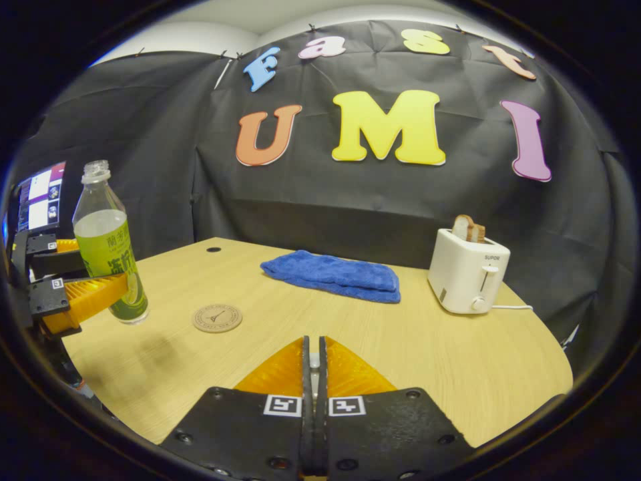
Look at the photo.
From the camera's viewpoint, the closer of the folded blue towel at (x=332, y=275) and the white toaster at (x=467, y=277) is the white toaster.
The picture puts the round cork coaster at (x=217, y=318) at a depth of 319 mm.
The wooden table at (x=423, y=361) is at a depth of 238 mm.
The point at (x=286, y=307) has a depth from the camera of 394 mm.
Of the point at (x=226, y=115) and the point at (x=487, y=219), nearest the camera position is the point at (x=487, y=219).
